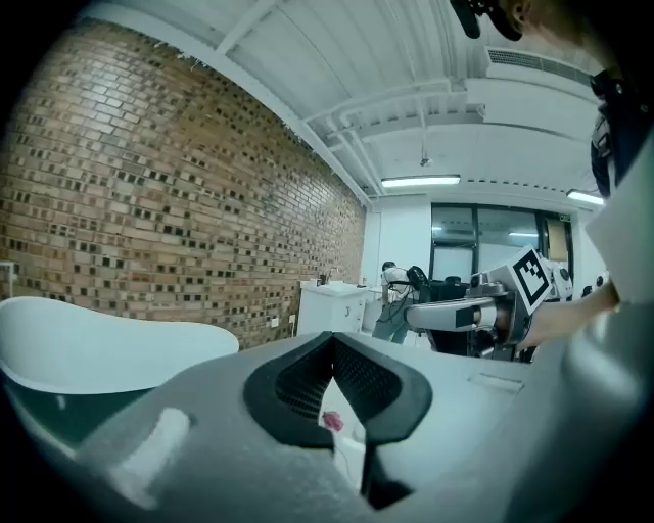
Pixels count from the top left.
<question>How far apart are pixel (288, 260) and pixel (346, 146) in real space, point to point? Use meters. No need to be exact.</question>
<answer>1.6 meters</answer>
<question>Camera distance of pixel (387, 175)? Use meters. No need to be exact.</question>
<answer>2.6 meters</answer>
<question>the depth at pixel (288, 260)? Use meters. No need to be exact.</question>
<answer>1.6 meters</answer>
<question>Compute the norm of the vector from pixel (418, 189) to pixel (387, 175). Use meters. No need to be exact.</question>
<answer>0.7 meters</answer>
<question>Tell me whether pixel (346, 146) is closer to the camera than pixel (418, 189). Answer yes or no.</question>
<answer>yes</answer>
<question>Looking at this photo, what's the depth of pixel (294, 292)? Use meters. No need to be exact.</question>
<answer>1.7 meters</answer>
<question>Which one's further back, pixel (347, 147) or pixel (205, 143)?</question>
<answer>pixel (347, 147)</answer>
